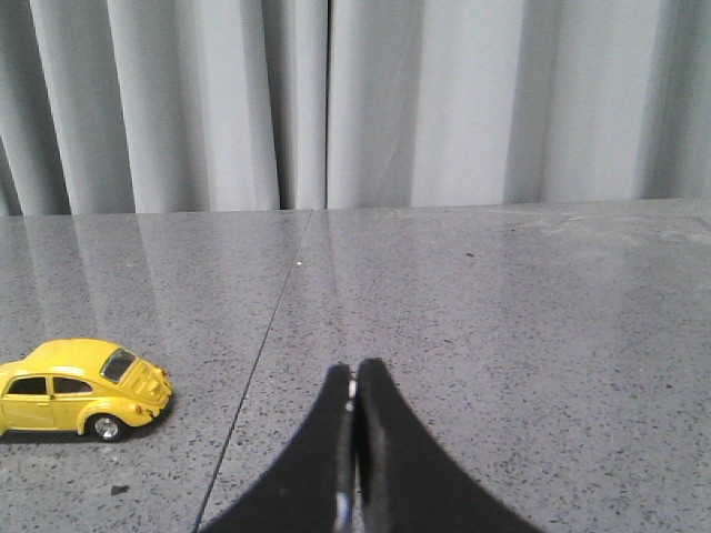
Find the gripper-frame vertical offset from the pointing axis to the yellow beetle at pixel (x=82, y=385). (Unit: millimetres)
The up/down offset of the yellow beetle at pixel (x=82, y=385) from the tool axis, in gripper coordinates, is 87 mm down.

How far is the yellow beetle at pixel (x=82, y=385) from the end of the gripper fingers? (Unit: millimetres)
Distance from the claw tips to the yellow beetle at pixel (x=82, y=385) is estimated at 211 mm.

